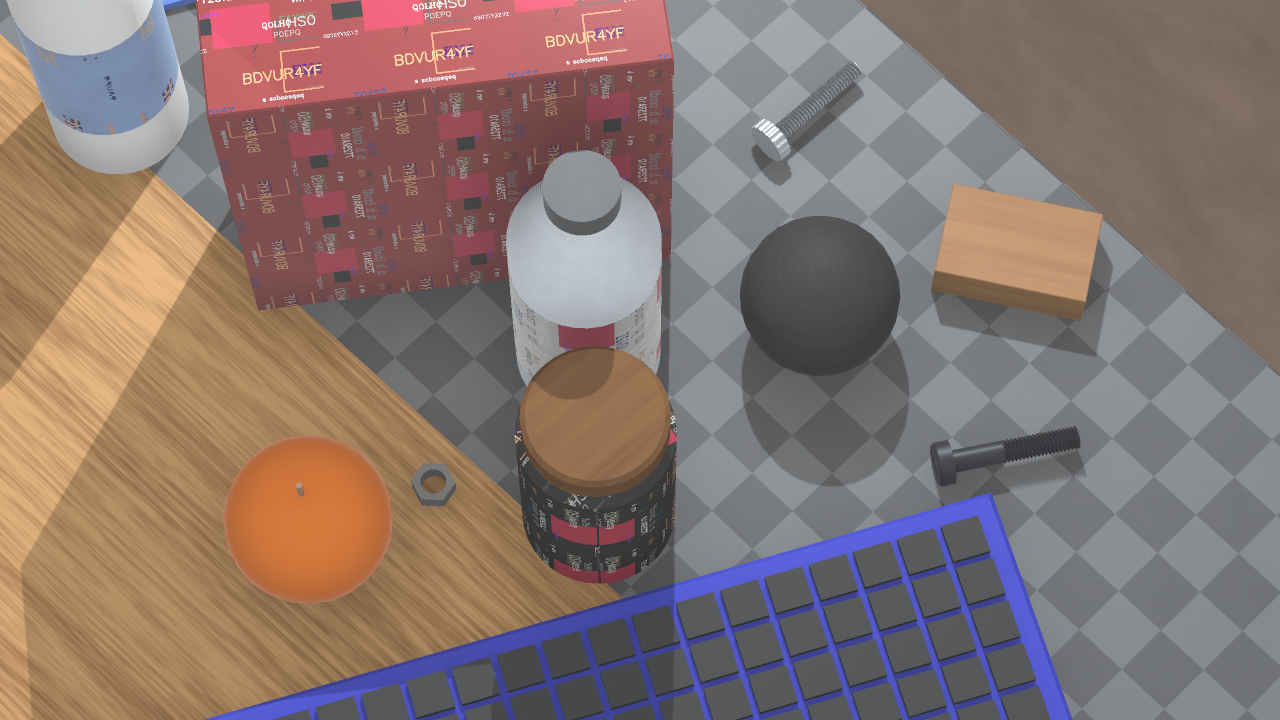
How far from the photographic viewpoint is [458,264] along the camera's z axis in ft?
4.929

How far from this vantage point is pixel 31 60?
4.809 feet

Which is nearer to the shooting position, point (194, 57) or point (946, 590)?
point (946, 590)

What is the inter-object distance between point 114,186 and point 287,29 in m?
0.215

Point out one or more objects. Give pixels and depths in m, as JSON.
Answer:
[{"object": "block", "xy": [1017, 252], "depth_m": 1.507}, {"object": "box", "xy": [420, 129], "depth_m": 1.376}]

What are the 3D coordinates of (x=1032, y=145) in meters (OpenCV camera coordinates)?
(0.227, -0.124, 2.067)

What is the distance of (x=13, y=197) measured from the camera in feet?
5.051

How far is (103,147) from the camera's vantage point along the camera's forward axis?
151.8cm

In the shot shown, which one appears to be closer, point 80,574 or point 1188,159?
point 80,574

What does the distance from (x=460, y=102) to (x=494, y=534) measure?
0.692 ft

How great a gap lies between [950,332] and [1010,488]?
74 millimetres

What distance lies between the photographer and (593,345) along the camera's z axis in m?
1.426

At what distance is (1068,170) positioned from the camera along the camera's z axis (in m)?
2.052

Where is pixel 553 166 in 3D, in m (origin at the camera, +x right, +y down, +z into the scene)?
(-0.033, -0.074, 1.359)

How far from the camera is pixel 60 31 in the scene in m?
1.417

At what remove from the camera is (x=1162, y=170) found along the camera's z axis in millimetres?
1955

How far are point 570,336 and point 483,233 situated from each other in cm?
8.1
